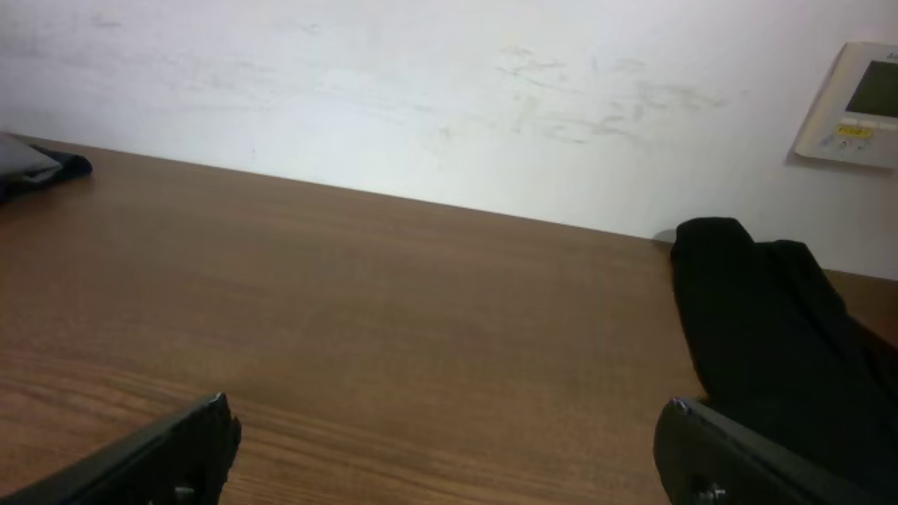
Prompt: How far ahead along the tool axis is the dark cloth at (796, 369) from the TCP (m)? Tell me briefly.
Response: Looking down the gripper's axis, the fingertips are behind the dark cloth at (796, 369) by 0.247m.

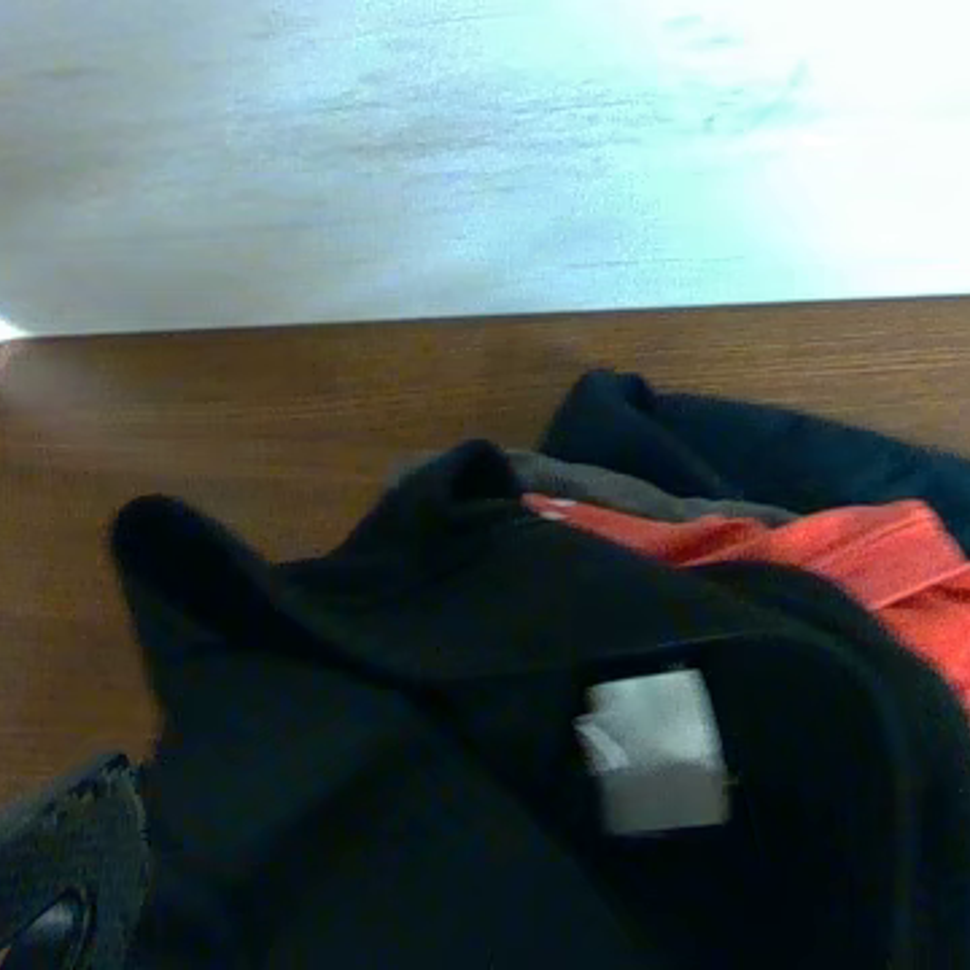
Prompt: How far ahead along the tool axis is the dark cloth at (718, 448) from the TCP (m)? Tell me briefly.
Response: Looking down the gripper's axis, the fingertips are behind the dark cloth at (718, 448) by 0.252m.

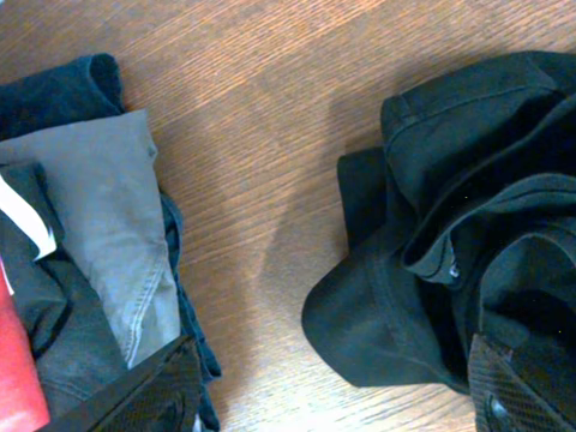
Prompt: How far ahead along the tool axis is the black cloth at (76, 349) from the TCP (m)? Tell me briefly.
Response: Looking down the gripper's axis, the fingertips are behind the black cloth at (76, 349) by 0.092m.

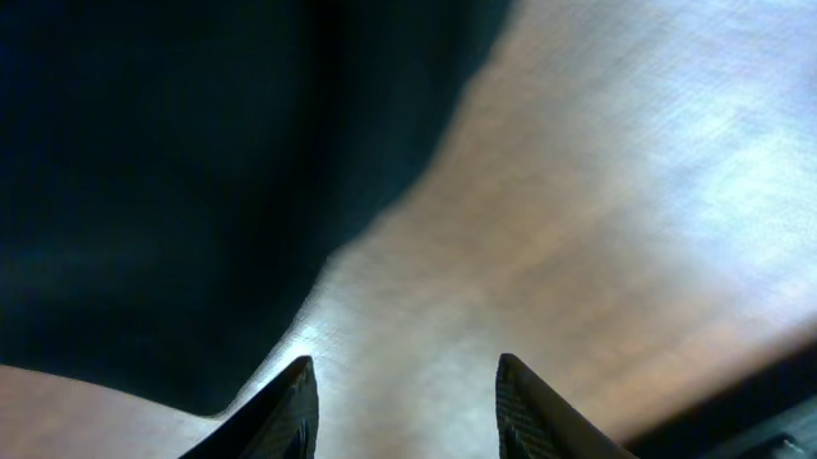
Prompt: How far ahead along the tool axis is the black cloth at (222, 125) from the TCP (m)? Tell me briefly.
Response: Looking down the gripper's axis, the fingertips are behind the black cloth at (222, 125) by 0.029m.

